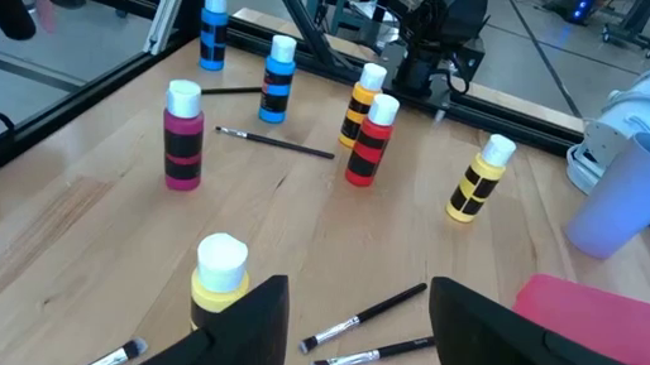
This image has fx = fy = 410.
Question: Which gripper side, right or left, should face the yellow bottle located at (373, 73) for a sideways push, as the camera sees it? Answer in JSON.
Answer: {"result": "right"}

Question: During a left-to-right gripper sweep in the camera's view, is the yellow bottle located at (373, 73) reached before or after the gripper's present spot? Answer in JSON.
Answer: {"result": "after"}

